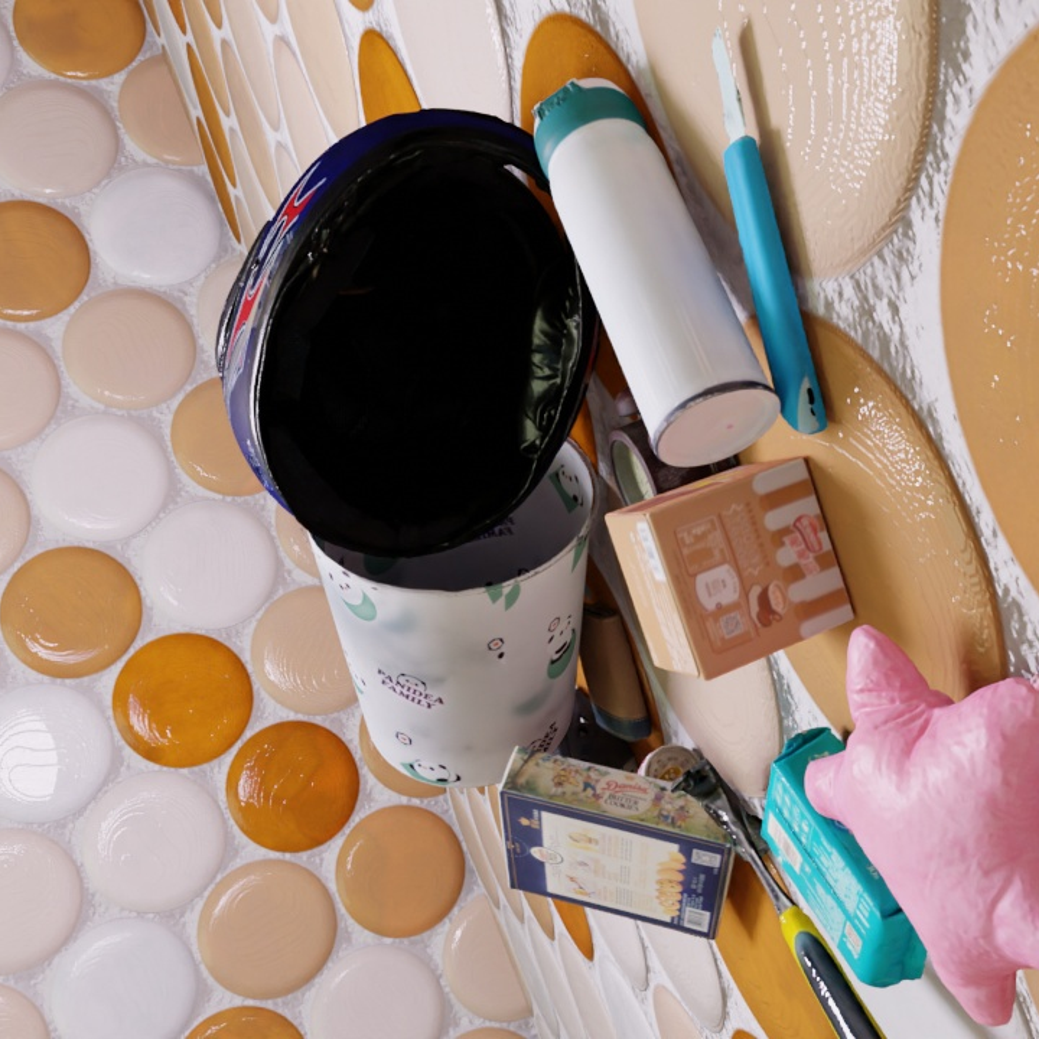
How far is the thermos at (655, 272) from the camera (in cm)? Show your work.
Opposite edges: (557, 89), (731, 458)
True span parallel to the image plane ≈ 21.5 cm
Span in pixels = √((731 − 557)² + (458 − 89)²) = 408 px
Focal length ≈ 1320 px
Depth = focal length × true span ÷ span in pixels = 1320 × 21.5 ÷ 408 = 69.6 cm
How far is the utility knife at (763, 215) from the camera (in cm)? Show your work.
Opposite edges: (711, 48), (809, 433)
True span parallel to the image plane ≈ 19.0 cm
Span in pixels = √((809 − 711)² + (433 − 48)²) = 397 px
Depth = focal length × true span ÷ span in pixels = 1320 × 19.0 ÷ 397 = 63.2 cm
